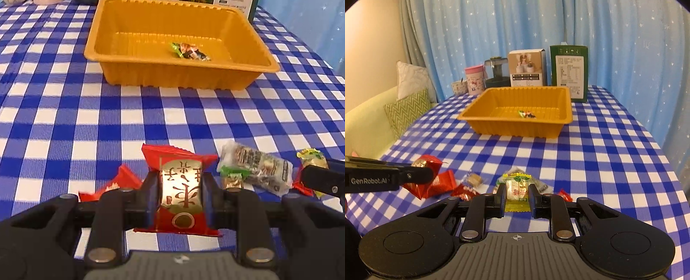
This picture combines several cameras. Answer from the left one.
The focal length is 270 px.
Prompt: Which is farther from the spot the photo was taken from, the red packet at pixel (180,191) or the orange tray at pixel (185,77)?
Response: orange tray

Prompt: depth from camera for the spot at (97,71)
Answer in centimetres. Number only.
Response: 39.4

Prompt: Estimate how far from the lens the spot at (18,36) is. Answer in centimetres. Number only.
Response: 43.5

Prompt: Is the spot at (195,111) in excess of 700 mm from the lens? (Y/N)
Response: N

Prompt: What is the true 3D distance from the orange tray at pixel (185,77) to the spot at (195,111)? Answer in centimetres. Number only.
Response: 5.1

